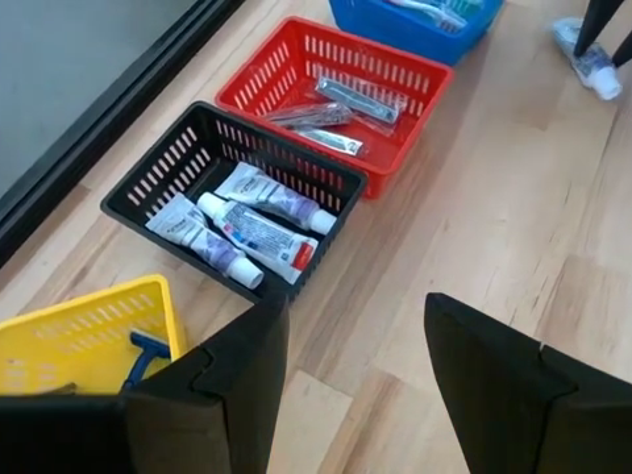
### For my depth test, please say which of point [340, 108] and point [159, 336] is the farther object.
point [340, 108]

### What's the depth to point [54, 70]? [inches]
67.8 inches

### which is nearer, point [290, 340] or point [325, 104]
point [290, 340]

